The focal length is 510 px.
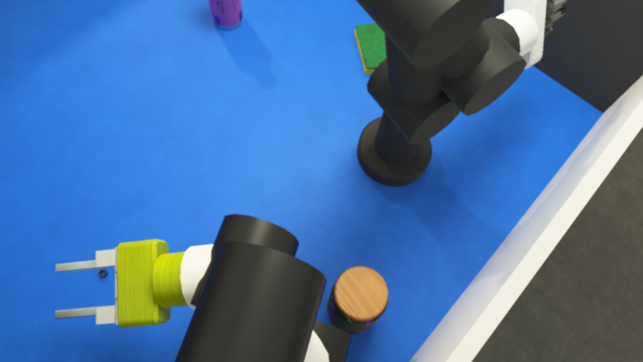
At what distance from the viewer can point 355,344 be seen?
32.16 inches

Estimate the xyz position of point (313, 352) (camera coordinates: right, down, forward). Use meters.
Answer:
(-0.008, 0.178, 0.529)

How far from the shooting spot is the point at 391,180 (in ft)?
2.993

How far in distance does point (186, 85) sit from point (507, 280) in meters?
0.711

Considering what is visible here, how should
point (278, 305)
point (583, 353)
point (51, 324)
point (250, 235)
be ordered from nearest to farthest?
1. point (278, 305)
2. point (250, 235)
3. point (51, 324)
4. point (583, 353)

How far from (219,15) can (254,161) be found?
321 millimetres

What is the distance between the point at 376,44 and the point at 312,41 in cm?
13.5

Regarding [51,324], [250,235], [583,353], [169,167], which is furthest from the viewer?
[583,353]

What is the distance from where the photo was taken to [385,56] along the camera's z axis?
3.388ft

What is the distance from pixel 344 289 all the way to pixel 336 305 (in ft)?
0.094

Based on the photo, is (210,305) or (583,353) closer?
(210,305)

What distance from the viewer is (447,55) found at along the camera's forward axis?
58.4 centimetres

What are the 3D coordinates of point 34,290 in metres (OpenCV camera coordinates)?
(-0.467, 0.178, 0.825)

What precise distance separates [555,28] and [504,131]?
0.217 metres

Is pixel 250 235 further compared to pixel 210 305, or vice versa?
pixel 250 235

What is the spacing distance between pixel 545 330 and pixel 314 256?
3.259 ft

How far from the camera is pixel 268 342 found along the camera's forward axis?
39.7cm

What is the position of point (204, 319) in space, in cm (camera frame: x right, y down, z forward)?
(-9.4, 11.1, 40.7)

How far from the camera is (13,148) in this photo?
0.930 metres

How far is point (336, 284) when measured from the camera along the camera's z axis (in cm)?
72.8

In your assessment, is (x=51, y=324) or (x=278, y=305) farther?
(x=51, y=324)

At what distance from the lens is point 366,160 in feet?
3.013

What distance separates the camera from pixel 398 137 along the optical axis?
2.734 feet
